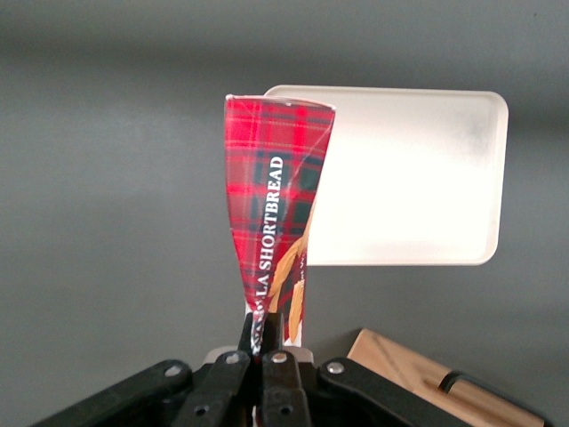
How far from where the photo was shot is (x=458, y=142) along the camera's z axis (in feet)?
1.730

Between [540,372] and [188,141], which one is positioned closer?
[188,141]

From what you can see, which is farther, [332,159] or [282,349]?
[332,159]

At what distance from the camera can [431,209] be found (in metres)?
0.537

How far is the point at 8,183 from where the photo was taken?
1.644ft

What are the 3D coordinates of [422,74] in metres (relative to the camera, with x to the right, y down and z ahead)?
(0.203, -0.215, 0.513)

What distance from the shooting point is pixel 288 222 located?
0.131 m

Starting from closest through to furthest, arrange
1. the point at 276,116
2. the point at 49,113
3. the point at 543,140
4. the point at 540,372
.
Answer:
the point at 276,116 → the point at 49,113 → the point at 543,140 → the point at 540,372

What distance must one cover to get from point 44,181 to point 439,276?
0.622 m

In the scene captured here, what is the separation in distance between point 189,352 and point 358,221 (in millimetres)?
338

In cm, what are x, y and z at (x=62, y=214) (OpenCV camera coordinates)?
(-33.4, -0.5, 51.0)

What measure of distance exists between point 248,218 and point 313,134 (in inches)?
1.57

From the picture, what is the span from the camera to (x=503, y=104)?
52.4cm

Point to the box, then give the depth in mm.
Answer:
(271,213), 130 mm

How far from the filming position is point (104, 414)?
0.089 meters

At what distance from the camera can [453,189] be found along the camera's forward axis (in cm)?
53.5

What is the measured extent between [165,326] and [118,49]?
0.415m

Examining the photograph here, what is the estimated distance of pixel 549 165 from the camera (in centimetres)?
54.1

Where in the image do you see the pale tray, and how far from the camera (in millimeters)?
[419, 179], 530 millimeters
